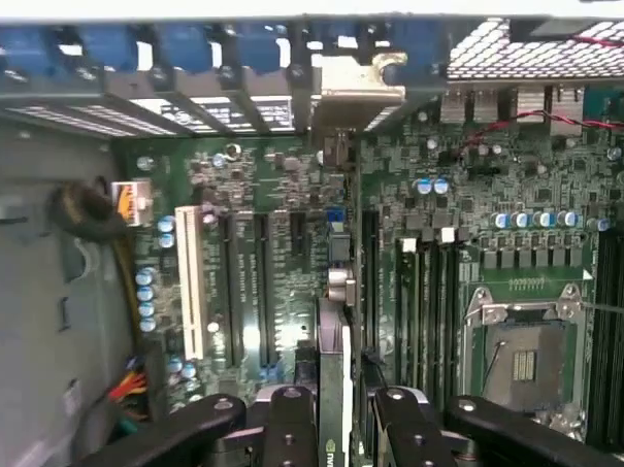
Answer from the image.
the motherboard @ <268, 242> depth (metres):
0.23
point <436, 335> depth (metres):
0.24
the bare CPU socket @ <525, 344> depth (metres):
0.24
point <172, 10> depth (metres):
0.08
point <130, 384> depth (metres):
0.21
